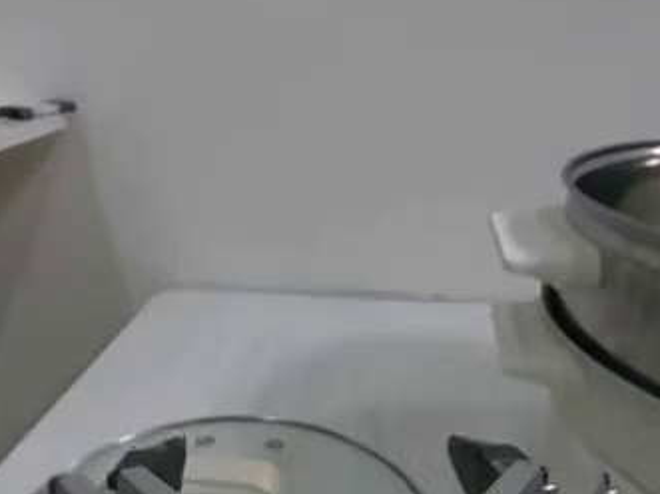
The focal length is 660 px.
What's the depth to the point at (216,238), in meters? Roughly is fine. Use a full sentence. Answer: Along the camera's viewing axis, the point at (216,238) is 0.75 m out.
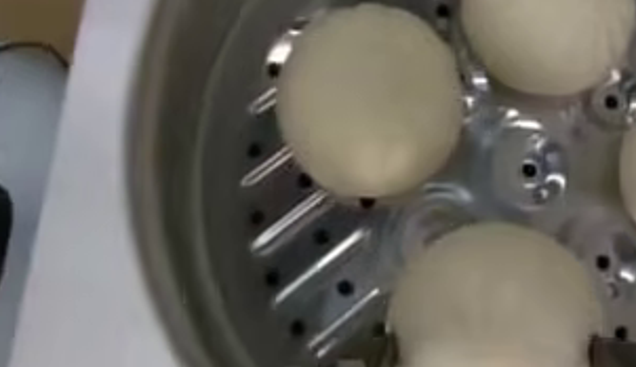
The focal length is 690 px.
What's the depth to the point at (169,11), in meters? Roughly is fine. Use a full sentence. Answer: Along the camera's viewing axis, the point at (169,11) is 0.25 m out.
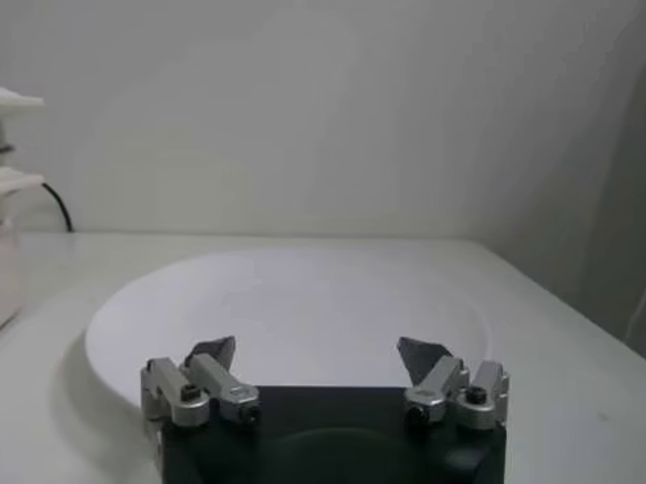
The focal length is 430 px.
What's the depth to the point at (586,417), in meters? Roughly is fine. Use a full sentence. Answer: Along the camera's viewing axis, the point at (586,417) is 0.29 m out.
